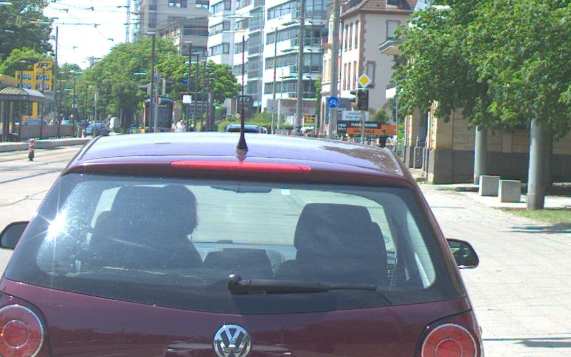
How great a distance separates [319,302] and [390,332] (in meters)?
0.22

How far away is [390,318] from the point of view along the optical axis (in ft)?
18.4

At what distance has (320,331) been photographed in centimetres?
563

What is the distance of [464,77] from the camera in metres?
53.3

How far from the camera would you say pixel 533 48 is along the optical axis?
4078 centimetres

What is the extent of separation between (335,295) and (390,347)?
0.22 metres

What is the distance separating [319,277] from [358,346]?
47 cm

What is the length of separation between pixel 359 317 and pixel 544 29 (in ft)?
120

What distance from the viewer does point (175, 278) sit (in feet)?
19.6

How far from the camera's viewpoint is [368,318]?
18.4ft

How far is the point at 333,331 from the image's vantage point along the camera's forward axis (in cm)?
558

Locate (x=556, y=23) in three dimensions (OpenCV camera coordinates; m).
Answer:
(5.42, -3.07, 39.49)

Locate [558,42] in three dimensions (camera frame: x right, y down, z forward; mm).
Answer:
(5653, -2798, 40968)

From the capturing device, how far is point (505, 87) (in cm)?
4256

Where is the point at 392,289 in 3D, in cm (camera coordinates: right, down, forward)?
(31, 31, 567)

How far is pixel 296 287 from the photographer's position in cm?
686
